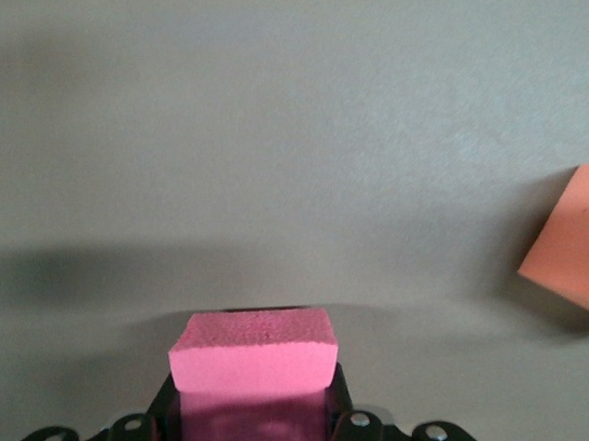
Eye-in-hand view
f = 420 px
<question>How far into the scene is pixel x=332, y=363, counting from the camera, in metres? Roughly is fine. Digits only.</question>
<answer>0.13</answer>
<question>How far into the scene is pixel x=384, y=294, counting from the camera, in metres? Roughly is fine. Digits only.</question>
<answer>0.21</answer>
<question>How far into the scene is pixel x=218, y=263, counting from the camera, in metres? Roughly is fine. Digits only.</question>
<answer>0.21</answer>
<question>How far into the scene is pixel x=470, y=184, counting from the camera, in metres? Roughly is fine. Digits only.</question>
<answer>0.21</answer>
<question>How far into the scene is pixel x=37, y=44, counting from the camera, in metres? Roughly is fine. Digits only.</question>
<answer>0.20</answer>
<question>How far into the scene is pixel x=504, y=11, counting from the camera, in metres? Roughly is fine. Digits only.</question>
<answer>0.20</answer>
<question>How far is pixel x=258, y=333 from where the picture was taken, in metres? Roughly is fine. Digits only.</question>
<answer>0.14</answer>
